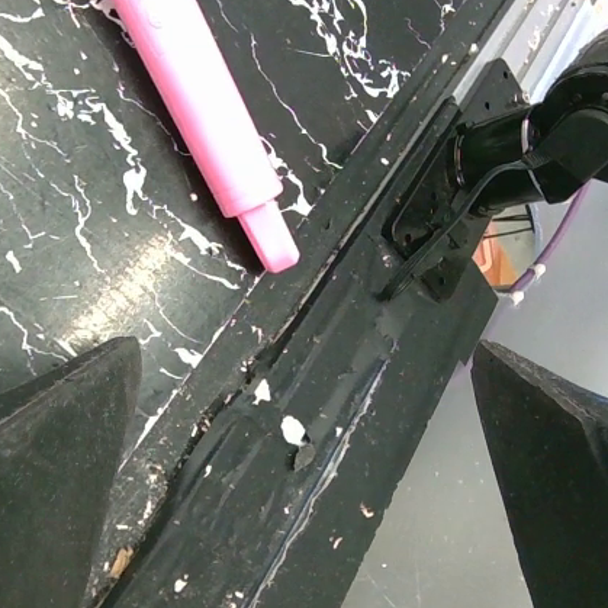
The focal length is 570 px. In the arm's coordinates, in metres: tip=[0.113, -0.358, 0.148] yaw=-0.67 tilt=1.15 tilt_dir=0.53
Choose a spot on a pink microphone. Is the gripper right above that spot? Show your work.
Pink microphone: pixel (193, 92)
Where the gripper would land: (121, 359)
Error right in the picture ~ 0.013 m
Error up in the picture ~ 0.115 m
Picture right, in the arm's axes = (cos(yaw), sin(yaw)) = (cos(-0.67), sin(-0.67)) = (0.784, -0.621)
Picture up, in the arm's axes = (-sin(yaw), cos(yaw)) = (0.621, 0.784)
Move = error right * picture right + error up * picture up = 0.013 * (0.784, -0.621) + 0.115 * (0.621, 0.784) = (0.082, 0.082) m
New position = tip + move = (0.113, -0.358) + (0.082, 0.082) = (0.195, -0.276) m
Distance to move = sqrt(0.082**2 + 0.082**2) = 0.116 m
Lined up (within 0.02 m)? 0.116 >= 0.02, so no
